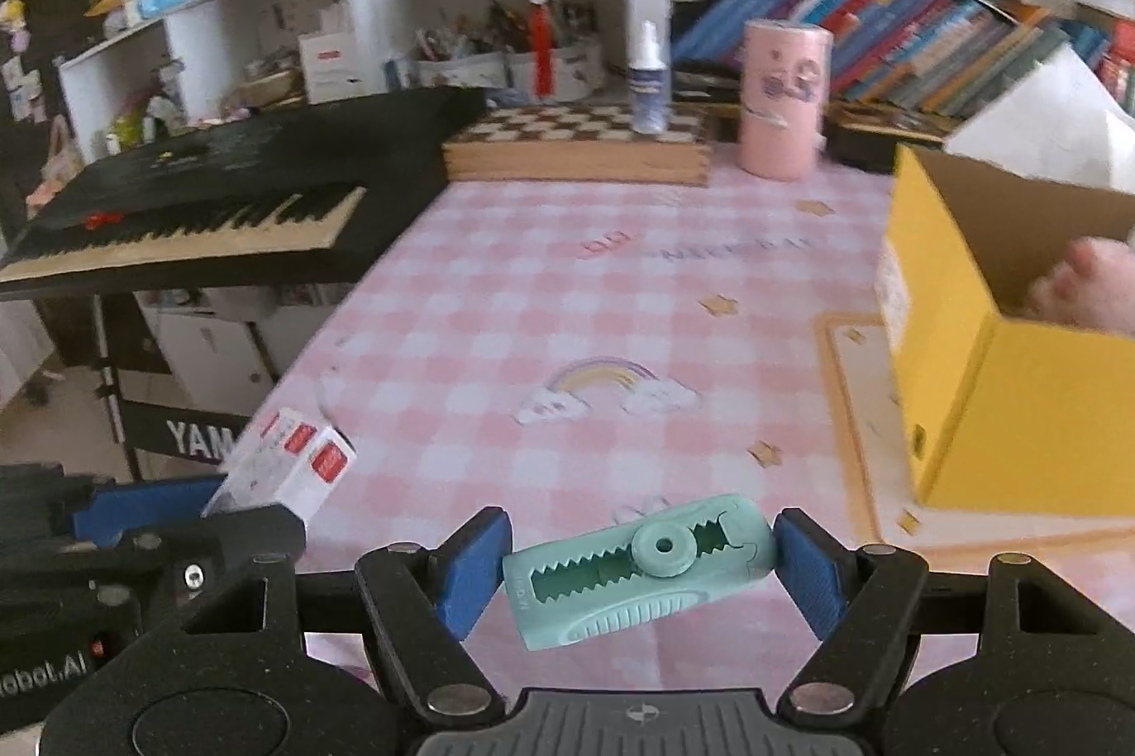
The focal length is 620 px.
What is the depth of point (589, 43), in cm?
81.0
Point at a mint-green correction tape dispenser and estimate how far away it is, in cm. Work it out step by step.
Pixel: (641, 581)
Edge pixels: (628, 523), (655, 619)
Apparent size = √((655 - 628)² + (619 - 523)²) = 100 px
Real size ≈ 2.0 cm
Depth = focal length × real size / apparent size = 620 × 2.0 / 100 = 12.4 cm
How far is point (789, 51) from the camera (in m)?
0.520
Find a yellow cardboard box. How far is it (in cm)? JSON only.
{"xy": [1075, 403], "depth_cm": 22.3}
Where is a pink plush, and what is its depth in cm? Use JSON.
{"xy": [1092, 287], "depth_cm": 30.4}
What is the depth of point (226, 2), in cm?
78.2
